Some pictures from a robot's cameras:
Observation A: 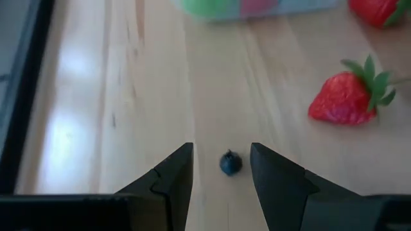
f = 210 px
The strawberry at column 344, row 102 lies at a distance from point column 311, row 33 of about 7.3 cm.
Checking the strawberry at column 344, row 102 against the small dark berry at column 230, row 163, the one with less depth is the strawberry.
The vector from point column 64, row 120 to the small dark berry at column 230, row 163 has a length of 17.5 cm.
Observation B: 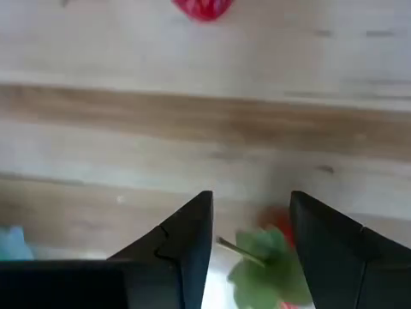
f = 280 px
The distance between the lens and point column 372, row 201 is 10.6 cm.
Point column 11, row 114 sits 13.0 cm from the camera.
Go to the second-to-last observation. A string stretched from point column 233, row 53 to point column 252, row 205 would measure 11.8 cm.
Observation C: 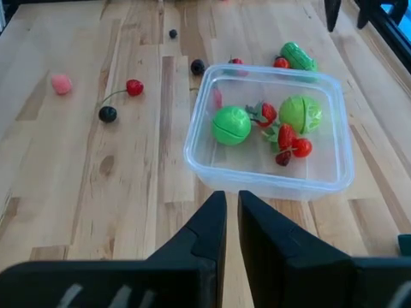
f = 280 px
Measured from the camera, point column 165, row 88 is 44.2 cm away.
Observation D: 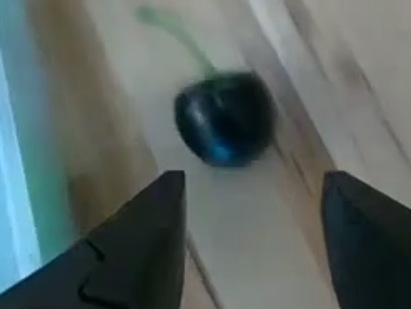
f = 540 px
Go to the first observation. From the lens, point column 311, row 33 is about 16.0 cm away.
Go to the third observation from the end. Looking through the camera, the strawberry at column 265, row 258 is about 11.7 cm away.
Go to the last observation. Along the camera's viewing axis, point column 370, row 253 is 8.3 cm out.
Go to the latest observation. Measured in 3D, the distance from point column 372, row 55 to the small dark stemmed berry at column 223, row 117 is 4.4 cm.
